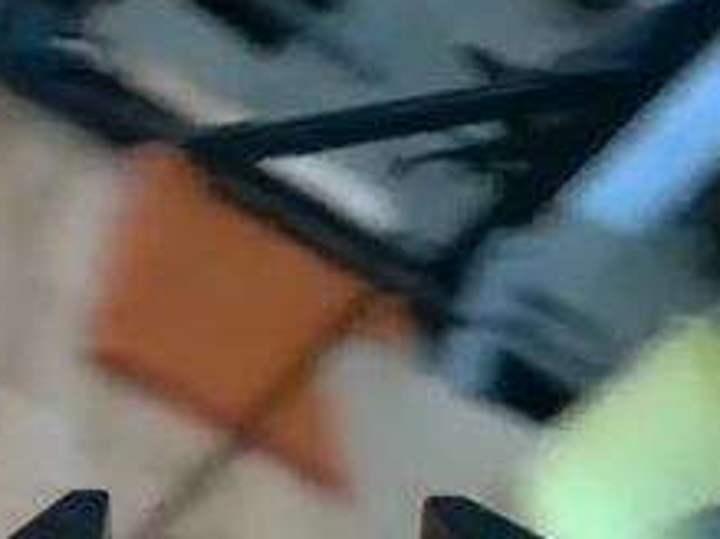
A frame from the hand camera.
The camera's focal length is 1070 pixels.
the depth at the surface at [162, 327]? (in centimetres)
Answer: approximately 67.2 centimetres
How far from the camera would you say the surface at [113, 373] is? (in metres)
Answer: approximately 0.612 metres
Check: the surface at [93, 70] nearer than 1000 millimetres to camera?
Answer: yes
